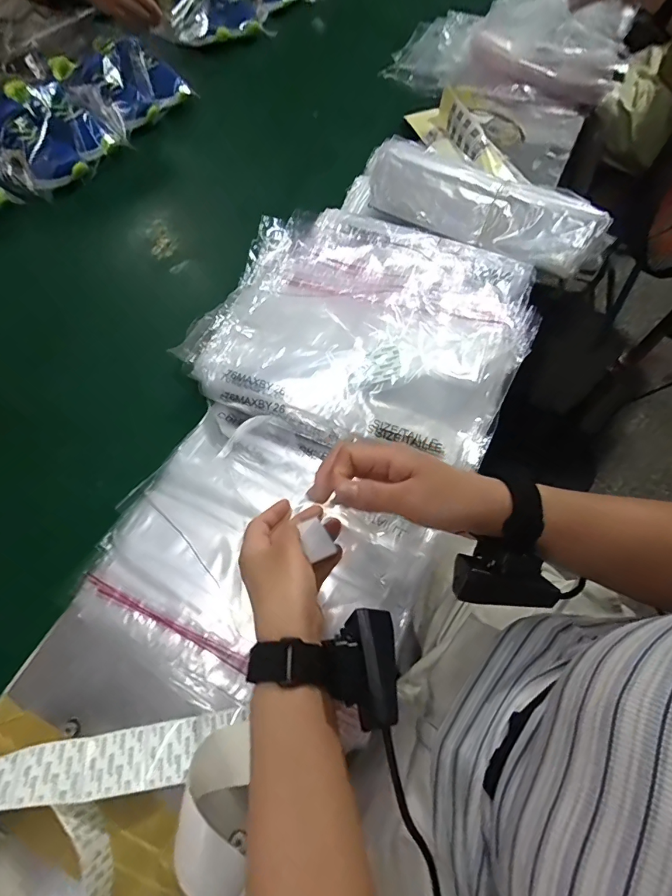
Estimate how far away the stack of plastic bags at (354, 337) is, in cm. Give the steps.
Edges: (173, 348), (488, 446)
Real span ~ 37.1 cm
Span in the image = sqrt((488 - 173)**2 + (446 - 348)**2) = 330 px
Focal length ~ 430 px
Depth = focal length * real span / span in the image = 430 * 37.1 / 330 = 48.3 cm
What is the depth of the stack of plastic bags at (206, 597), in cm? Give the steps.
Edges: (167, 460), (398, 643)
Real span ~ 26.4 cm
Span in the image = sqrt((398 - 167)**2 + (643 - 460)**2) = 295 px
Depth = focal length * real span / span in the image = 430 * 26.4 / 295 = 38.5 cm
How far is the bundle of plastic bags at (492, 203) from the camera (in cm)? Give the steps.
Edges: (365, 172), (605, 246)
Real span ~ 31.2 cm
Span in the image = sqrt((605 - 365)**2 + (246 - 172)**2) = 251 px
Depth = focal length * real span / span in the image = 430 * 31.2 / 251 = 53.5 cm
